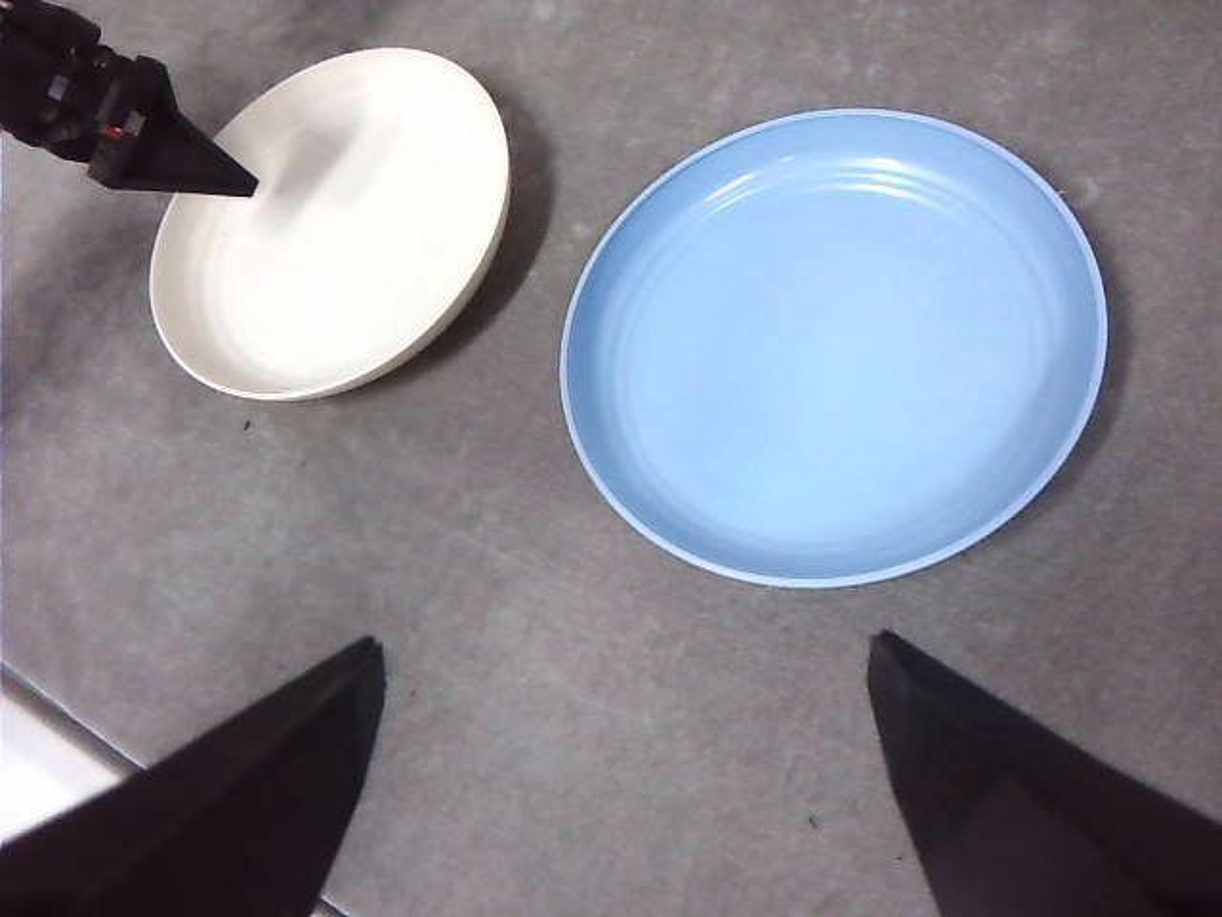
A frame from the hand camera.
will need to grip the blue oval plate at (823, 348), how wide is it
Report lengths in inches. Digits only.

7.8

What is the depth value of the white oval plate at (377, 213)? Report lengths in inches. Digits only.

17.3

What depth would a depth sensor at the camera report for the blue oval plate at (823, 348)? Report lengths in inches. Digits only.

13.6

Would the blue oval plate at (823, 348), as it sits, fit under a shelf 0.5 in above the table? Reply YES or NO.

NO

